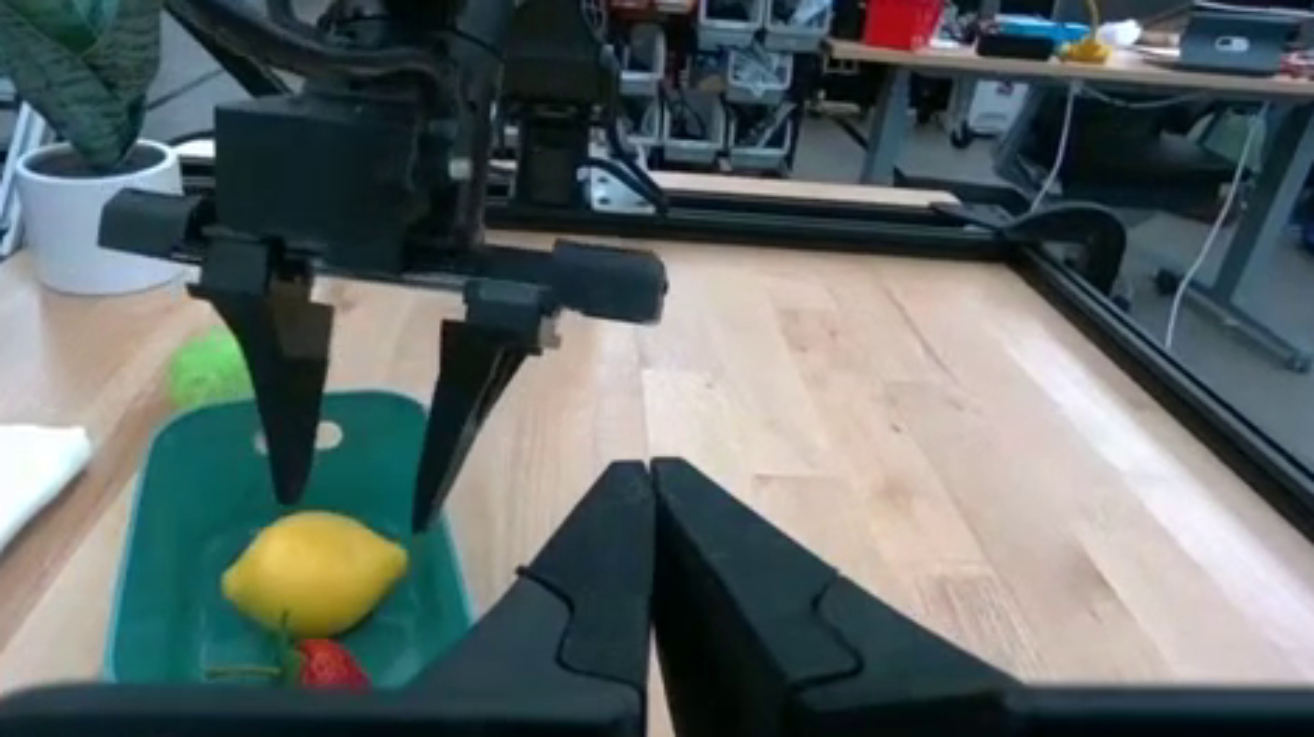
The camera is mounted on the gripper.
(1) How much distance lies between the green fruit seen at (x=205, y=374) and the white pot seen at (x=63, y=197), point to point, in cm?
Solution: 19.6 cm
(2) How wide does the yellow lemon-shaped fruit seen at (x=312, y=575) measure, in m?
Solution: 0.046 m
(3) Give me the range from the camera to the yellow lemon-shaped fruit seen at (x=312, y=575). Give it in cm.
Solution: 30.6 cm
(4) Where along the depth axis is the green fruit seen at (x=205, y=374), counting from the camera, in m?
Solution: 0.433 m
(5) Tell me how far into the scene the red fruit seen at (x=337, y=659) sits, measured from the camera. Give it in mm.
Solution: 292 mm
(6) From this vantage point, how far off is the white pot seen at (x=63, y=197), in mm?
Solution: 541 mm
